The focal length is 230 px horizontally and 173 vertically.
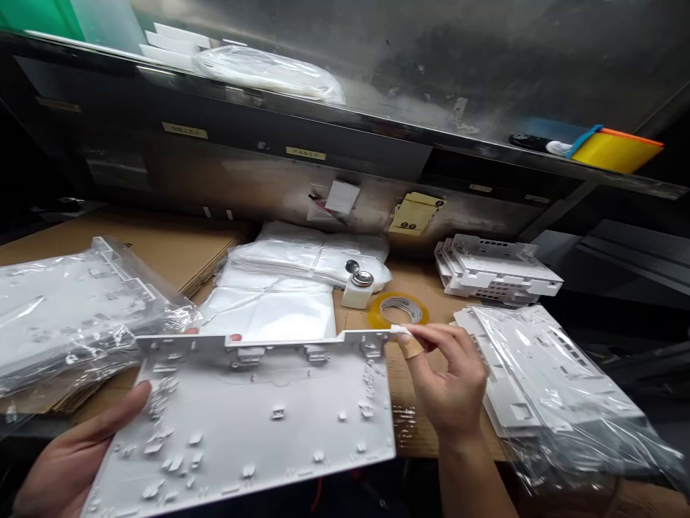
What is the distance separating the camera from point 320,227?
620mm

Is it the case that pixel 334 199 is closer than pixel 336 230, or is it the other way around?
pixel 334 199

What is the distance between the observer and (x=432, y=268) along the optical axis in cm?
60.9

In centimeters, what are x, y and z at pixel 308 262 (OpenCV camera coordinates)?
(-7.4, 1.0, 48.0)

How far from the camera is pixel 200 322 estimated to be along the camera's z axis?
1.254ft

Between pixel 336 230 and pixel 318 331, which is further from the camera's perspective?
pixel 336 230

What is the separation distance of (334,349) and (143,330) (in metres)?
0.245

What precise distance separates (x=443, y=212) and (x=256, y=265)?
0.455 m

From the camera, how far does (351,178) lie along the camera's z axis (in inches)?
19.89

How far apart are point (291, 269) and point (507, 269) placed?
0.473m

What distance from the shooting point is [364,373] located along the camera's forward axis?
24.8 centimetres

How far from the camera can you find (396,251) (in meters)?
0.635

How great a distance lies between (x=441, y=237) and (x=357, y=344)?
503 mm

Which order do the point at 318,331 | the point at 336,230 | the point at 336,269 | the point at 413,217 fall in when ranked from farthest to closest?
the point at 336,230 > the point at 413,217 > the point at 336,269 > the point at 318,331

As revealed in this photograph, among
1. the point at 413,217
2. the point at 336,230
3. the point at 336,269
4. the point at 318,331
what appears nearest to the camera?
the point at 318,331

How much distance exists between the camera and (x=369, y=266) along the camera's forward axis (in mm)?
510

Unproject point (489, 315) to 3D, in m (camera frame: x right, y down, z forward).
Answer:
(0.275, 0.142, 0.401)

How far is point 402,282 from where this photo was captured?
569 millimetres

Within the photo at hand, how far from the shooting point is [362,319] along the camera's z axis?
0.447 m

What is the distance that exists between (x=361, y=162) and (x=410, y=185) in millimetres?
172

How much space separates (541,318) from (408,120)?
0.563m

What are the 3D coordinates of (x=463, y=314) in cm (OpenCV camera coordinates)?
(24.2, 14.9, 43.6)
